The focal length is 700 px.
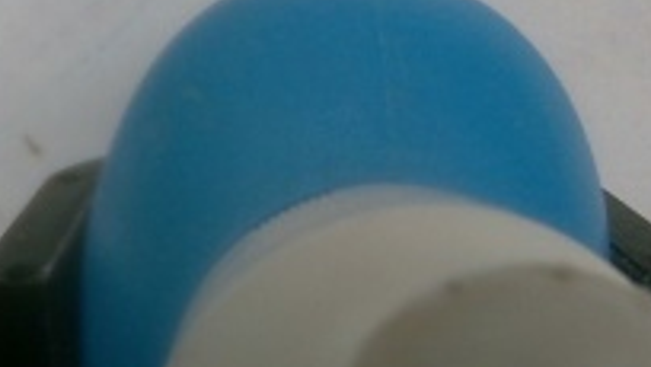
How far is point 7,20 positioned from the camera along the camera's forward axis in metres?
0.208

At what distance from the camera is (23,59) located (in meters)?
0.210

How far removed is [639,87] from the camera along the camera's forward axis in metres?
0.238

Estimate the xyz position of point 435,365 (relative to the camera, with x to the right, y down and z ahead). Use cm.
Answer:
(0.8, 1.4, 5.4)

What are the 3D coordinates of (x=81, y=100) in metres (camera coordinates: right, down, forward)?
(-0.078, -0.026, 0.214)

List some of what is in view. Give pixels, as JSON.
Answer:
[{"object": "blue bottle", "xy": [336, 138]}]

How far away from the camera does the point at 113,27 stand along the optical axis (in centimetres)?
21.3

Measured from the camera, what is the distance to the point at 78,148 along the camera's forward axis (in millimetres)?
215

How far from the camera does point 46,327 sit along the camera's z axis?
7.3 cm

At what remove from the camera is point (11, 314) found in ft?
0.238

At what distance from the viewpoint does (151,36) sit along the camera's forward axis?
0.215m
